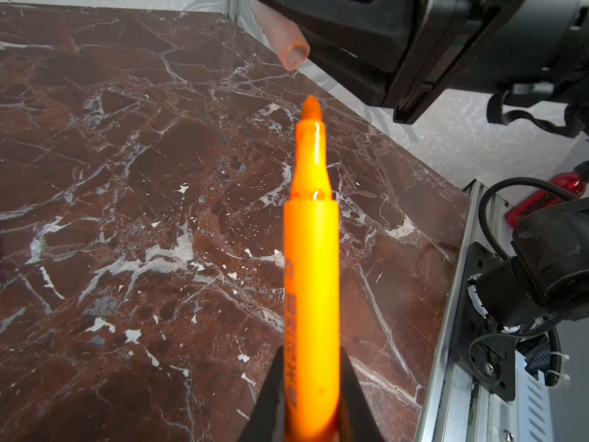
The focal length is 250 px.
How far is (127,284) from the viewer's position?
0.692ft

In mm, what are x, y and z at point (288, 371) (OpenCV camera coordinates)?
(-1, 35, 62)

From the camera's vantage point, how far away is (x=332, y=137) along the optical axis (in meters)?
0.440

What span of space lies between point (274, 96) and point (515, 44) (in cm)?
41.4

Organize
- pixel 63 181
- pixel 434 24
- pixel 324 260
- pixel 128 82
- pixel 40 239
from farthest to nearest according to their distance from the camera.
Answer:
pixel 128 82
pixel 63 181
pixel 40 239
pixel 434 24
pixel 324 260

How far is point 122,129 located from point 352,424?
35.8 centimetres

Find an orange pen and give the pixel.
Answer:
(311, 249)

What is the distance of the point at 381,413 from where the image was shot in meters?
0.204

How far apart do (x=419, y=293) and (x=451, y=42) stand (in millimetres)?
266

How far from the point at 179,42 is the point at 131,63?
12.5 centimetres

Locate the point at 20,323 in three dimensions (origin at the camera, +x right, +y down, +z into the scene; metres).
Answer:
(-0.180, 0.064, 0.180)

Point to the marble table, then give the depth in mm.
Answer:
(114, 192), 256 mm

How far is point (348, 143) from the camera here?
44.5cm

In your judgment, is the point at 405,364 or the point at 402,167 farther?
the point at 402,167

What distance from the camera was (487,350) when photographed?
0.830 ft

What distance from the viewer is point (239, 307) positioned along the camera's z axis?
8.81 inches

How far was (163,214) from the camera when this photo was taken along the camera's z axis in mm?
257

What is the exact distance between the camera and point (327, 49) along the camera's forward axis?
12.8 cm

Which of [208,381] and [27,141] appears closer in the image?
[208,381]
